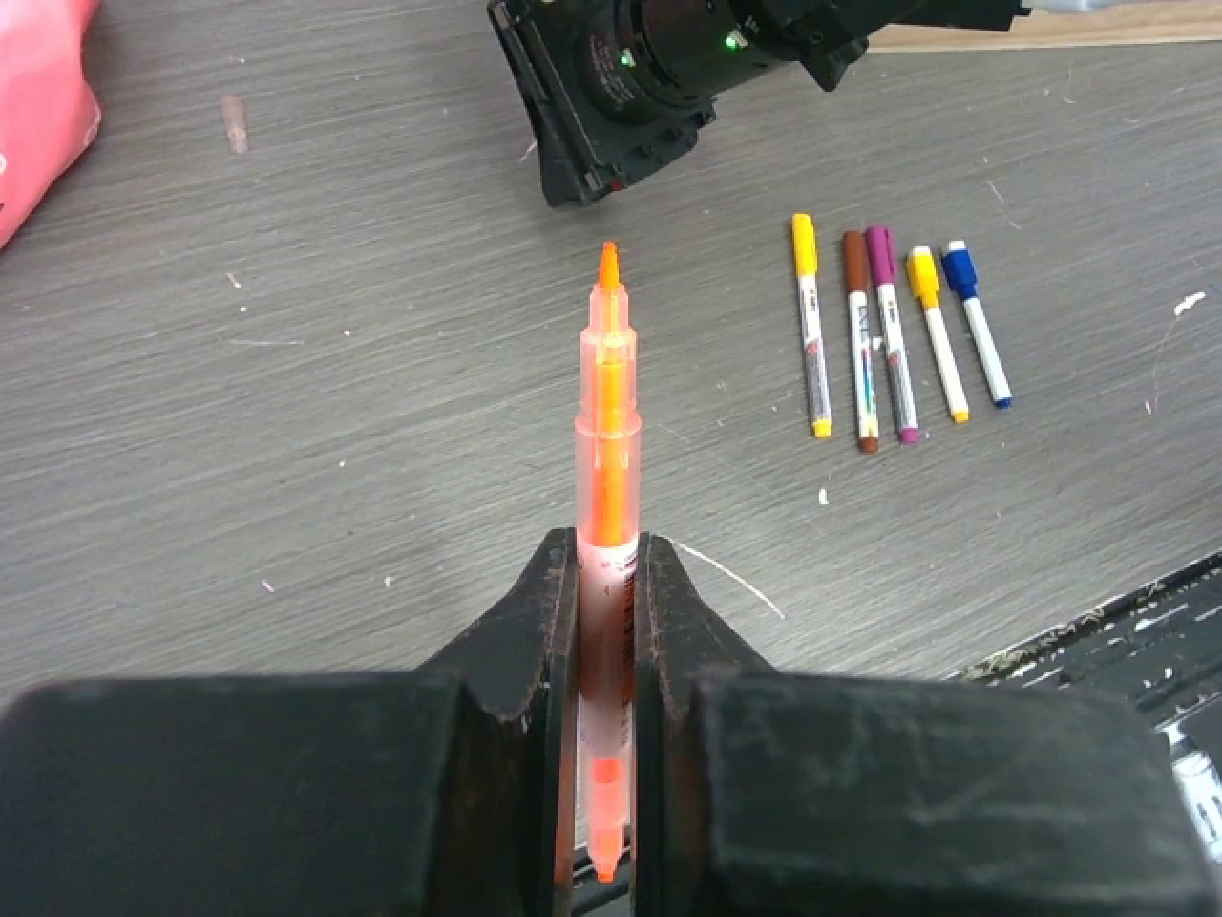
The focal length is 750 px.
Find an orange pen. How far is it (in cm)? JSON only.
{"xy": [608, 421], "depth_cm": 10.8}
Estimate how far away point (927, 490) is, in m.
0.432
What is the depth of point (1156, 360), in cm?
48.3
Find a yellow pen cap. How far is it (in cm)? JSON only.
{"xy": [923, 268], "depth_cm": 46.0}
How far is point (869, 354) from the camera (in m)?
0.449
